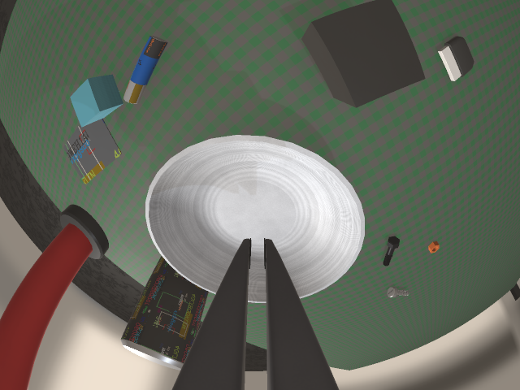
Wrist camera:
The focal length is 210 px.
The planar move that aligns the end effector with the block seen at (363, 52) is 4.7 cm right and 11.3 cm up.
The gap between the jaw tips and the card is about 18.3 cm.
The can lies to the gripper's left.
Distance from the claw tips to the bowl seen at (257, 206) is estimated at 4.2 cm.
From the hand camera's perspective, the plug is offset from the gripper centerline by 13.4 cm up.
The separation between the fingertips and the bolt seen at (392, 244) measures 13.8 cm.
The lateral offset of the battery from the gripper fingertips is 7.6 cm left.
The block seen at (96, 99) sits 15.4 cm from the gripper's fingertips.
